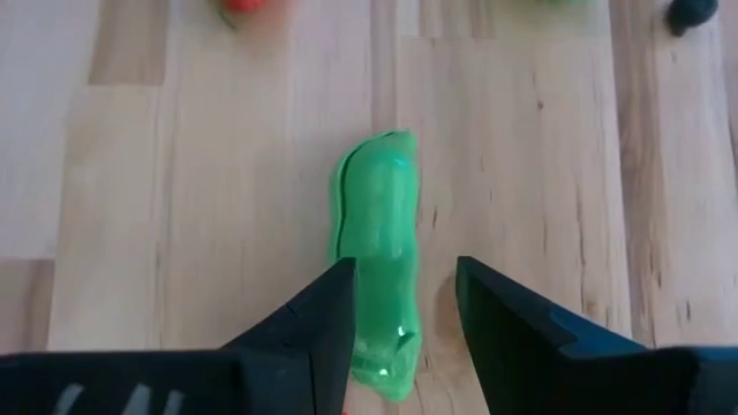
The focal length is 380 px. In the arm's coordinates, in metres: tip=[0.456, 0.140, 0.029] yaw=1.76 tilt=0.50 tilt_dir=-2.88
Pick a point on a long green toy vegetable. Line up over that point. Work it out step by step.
Long green toy vegetable: pixel (378, 277)
Spot straight below the gripper: (411, 272)
Gap right in the image ≈ -0.011 m
Gap up in the image ≈ -0.002 m
Image right, in the arm's axes = (cos(yaw), sin(yaw)) = (cos(1.76), sin(1.76)) = (-0.188, 0.982)
Image up, in the arm's axes = (-sin(yaw), cos(yaw)) = (-0.982, -0.188)
Move = gap right × image right + gap up × image up = -0.011 × (-0.188, 0.982) + (-0.002) × (-0.982, -0.188) = (0.004, -0.010) m
Target = tip + move = (0.456, 0.140) + (0.004, -0.010) = (0.460, 0.130) m
Length of the move = √(0.004² + (-0.010)²) = 0.011 m
Lined up already (within 0.02 m)? 0.011 < 0.02, so yes
